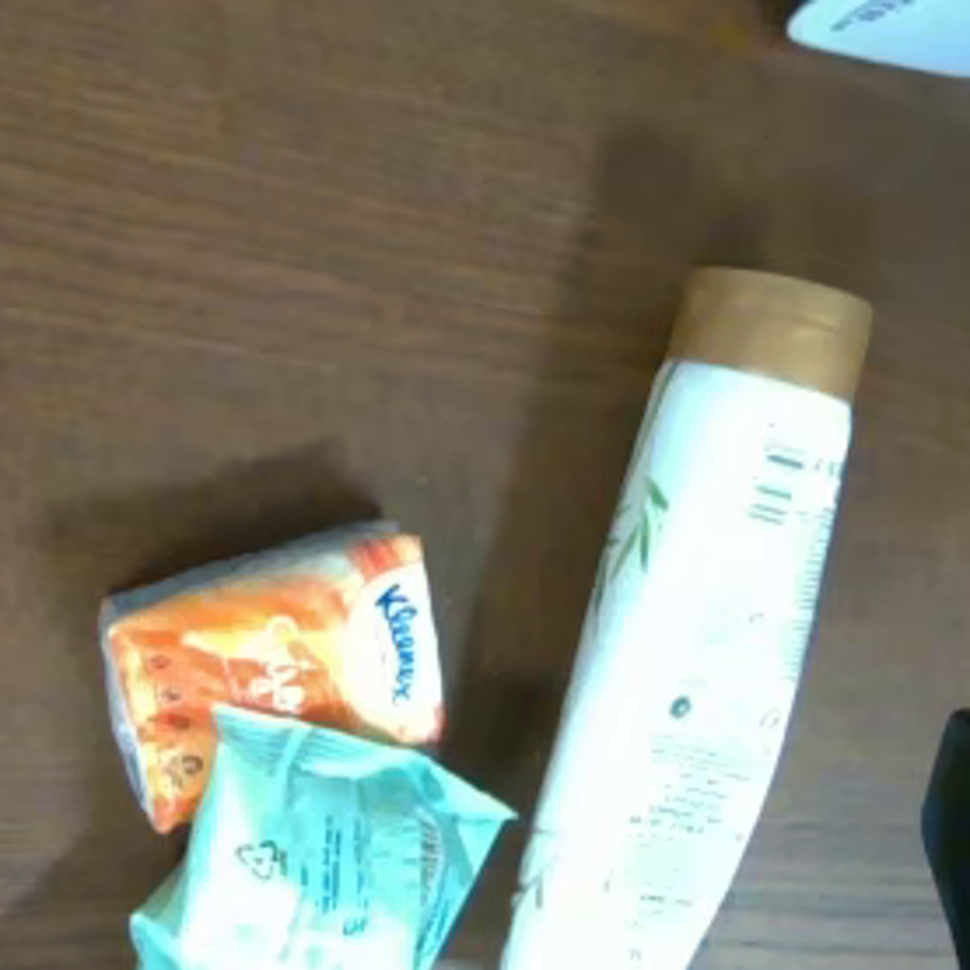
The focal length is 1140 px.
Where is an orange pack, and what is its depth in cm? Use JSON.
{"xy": [288, 628], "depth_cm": 25.7}
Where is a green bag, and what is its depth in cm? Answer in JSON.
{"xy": [306, 908], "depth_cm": 24.8}
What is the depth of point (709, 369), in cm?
28.1
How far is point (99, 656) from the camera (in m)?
0.271
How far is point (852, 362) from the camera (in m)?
0.286
